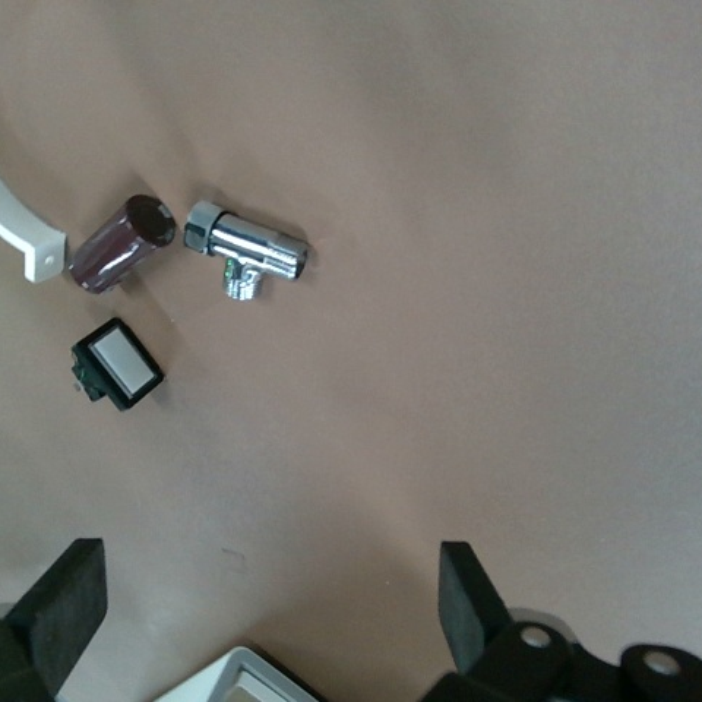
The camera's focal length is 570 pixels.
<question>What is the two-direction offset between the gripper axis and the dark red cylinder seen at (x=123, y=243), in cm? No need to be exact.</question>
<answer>left: 8 centimetres / up: 11 centimetres</answer>
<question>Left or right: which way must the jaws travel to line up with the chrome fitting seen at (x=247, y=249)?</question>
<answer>left</answer>
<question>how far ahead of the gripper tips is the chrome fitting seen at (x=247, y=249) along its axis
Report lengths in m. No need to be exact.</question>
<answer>0.11 metres</answer>
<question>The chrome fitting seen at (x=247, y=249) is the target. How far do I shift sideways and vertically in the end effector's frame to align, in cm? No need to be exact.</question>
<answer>left: 2 centimetres / up: 10 centimetres</answer>
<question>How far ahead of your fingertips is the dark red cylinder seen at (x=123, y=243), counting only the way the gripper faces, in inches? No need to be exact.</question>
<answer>5 inches</answer>
